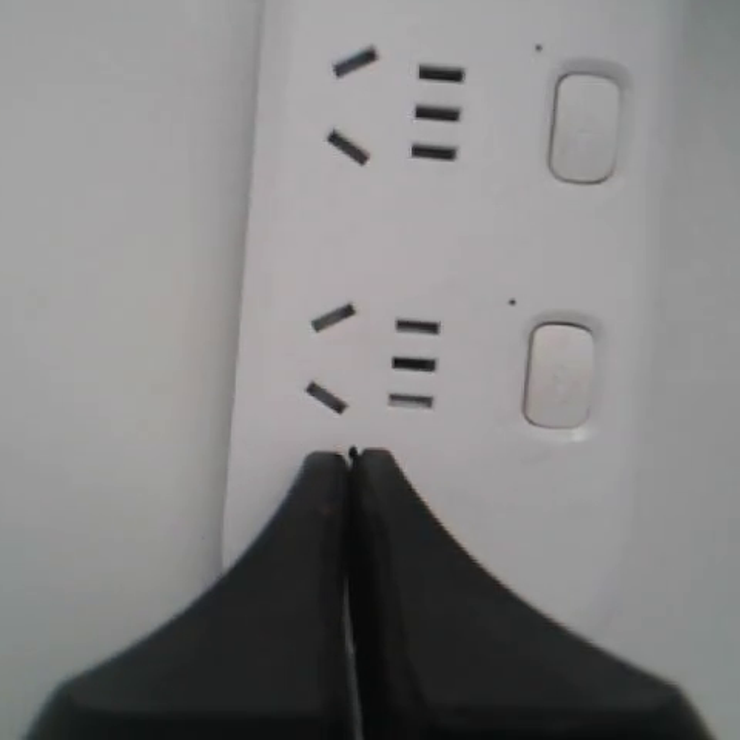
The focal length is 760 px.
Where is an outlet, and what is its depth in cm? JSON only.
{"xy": [460, 154], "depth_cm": 13.1}
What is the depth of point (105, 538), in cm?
15.3
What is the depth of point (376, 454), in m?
0.116
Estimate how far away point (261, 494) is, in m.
0.133
